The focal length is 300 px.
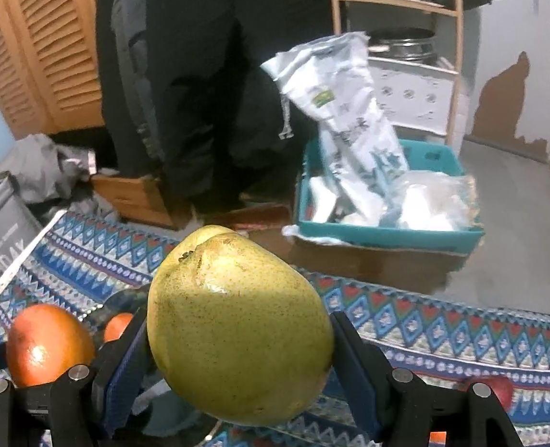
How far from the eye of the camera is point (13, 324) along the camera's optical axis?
0.12m

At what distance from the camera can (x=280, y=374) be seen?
7.7cm

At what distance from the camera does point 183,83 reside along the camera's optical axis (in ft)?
1.51

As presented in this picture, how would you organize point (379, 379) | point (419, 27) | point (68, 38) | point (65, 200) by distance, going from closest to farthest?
point (379, 379) < point (68, 38) < point (419, 27) < point (65, 200)

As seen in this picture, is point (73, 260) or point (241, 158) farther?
point (241, 158)

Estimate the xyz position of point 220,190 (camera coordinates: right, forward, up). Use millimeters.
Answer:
(-158, 860, 98)

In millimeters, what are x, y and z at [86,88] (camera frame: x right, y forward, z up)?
(-501, 634, 383)

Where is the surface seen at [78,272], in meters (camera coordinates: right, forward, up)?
(-0.345, 0.437, -0.085)

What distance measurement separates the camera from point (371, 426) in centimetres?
6.1

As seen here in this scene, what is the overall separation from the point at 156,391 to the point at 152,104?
0.51 meters

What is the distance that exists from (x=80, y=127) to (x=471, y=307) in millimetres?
1044

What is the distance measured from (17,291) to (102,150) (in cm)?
70.9

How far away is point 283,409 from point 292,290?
3.9 cm

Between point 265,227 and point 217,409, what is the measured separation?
0.70m

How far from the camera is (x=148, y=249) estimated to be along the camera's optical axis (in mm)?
445

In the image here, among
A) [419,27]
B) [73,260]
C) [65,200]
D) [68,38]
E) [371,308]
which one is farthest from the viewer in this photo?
[65,200]

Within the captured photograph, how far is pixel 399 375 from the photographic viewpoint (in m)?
0.07

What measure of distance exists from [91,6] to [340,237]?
74.2 centimetres

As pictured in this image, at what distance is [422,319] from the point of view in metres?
0.32

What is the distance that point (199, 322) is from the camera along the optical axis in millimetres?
76

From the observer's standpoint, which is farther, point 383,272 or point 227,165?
point 227,165

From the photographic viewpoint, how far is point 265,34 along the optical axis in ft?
1.51

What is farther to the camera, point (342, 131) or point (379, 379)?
point (342, 131)
